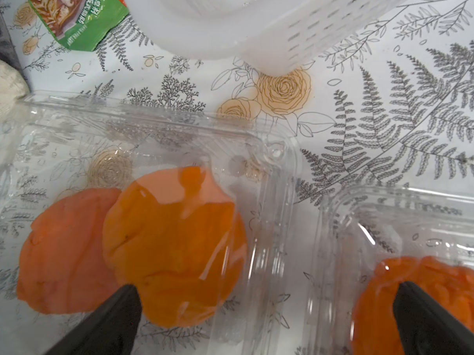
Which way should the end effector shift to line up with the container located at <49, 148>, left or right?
Left
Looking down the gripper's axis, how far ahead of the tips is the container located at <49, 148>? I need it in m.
~0.13 m
